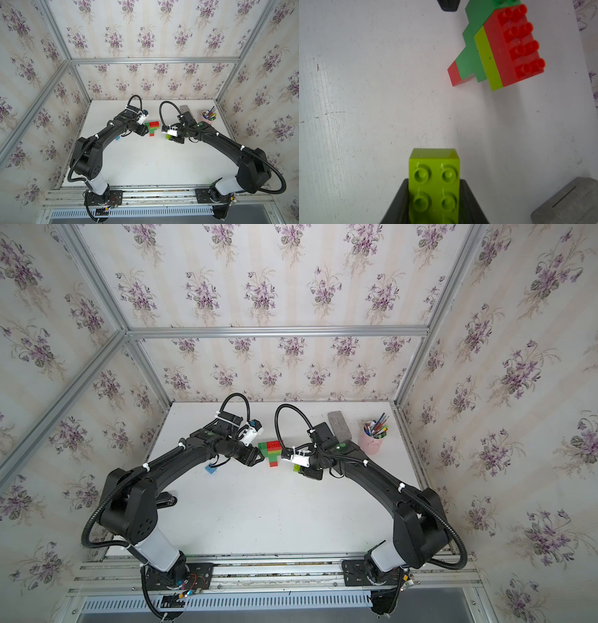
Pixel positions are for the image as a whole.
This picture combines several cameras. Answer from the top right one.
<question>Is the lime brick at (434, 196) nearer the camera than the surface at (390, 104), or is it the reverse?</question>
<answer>lime brick at (434, 196)</answer>
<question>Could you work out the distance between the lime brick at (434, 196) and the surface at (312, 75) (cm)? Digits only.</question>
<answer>23.9</answer>
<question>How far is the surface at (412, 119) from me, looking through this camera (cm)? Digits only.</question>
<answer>22.3</answer>
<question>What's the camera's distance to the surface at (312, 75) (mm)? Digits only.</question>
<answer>176</answer>
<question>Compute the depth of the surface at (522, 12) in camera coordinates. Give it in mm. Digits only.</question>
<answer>130</answer>
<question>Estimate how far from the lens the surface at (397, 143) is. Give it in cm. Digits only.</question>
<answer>21.1</answer>
